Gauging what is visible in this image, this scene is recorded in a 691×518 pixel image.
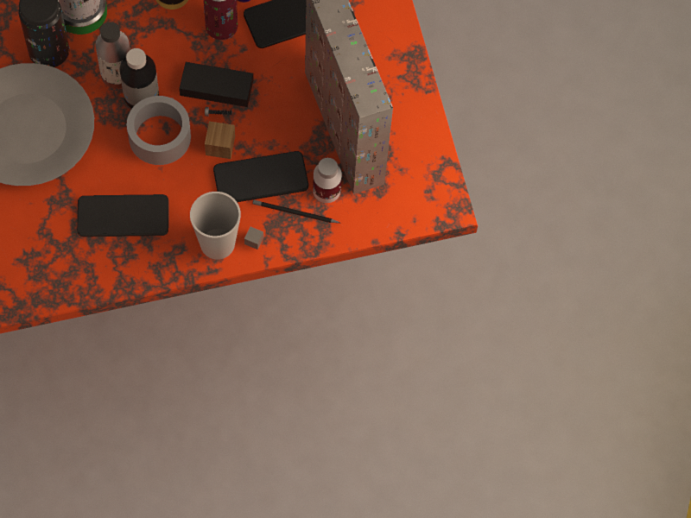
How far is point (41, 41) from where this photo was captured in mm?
3109

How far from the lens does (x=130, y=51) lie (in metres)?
3.067

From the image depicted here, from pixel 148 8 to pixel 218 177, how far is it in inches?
13.06

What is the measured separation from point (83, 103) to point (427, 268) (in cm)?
98.7

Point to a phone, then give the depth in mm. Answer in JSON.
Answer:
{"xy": [275, 22], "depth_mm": 3233}

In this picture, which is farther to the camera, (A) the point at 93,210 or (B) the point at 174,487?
(B) the point at 174,487

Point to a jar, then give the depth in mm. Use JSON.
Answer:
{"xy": [44, 31], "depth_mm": 3080}

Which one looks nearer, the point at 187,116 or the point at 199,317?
the point at 187,116

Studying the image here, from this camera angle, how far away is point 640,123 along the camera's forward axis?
4.046 meters

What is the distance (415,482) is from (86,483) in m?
0.619

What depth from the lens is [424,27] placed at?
13.506ft

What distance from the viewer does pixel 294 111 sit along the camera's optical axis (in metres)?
3.180

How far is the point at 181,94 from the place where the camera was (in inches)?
125.16

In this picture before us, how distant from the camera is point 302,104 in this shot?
125.43 inches

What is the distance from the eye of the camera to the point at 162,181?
3.126 meters

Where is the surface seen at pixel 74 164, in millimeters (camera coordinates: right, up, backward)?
(-426, 149, -3111)

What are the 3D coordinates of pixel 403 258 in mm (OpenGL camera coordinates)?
(115, 1, -3916)

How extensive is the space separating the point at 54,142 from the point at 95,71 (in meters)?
0.144
